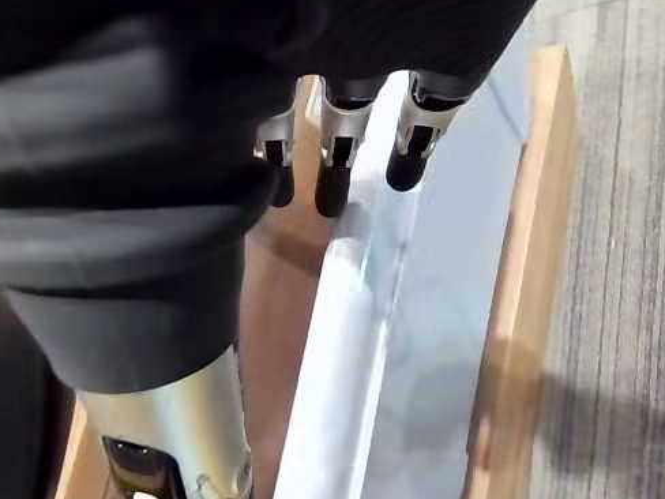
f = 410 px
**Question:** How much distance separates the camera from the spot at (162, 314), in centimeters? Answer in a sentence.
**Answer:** The camera is separated from the spot at (162, 314) by 5.3 cm.

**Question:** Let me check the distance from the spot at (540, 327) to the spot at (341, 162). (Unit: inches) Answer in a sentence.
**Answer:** From the spot at (540, 327) to the spot at (341, 162) it is 18.6 in.

